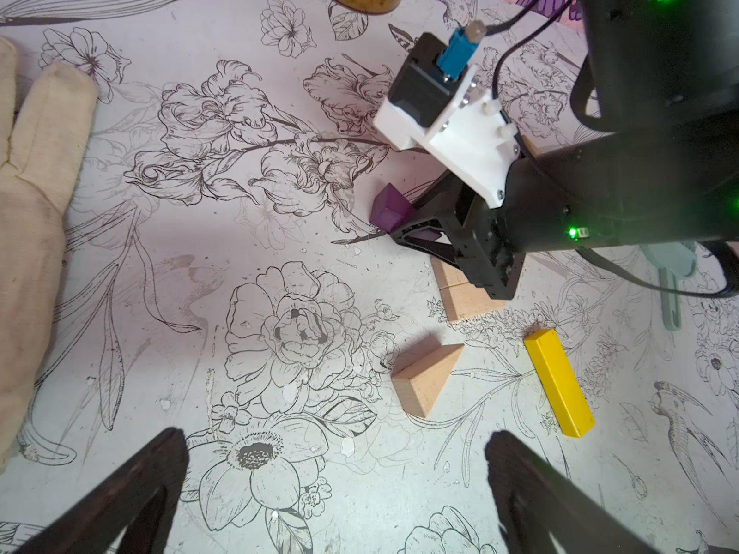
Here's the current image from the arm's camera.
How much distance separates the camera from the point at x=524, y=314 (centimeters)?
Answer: 34.2 cm
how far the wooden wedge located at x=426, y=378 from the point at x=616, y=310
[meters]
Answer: 0.309 m
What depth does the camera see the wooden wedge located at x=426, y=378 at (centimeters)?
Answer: 23.8 cm
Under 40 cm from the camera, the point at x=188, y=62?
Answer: yes
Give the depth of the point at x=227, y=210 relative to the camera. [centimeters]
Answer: 22.9 cm
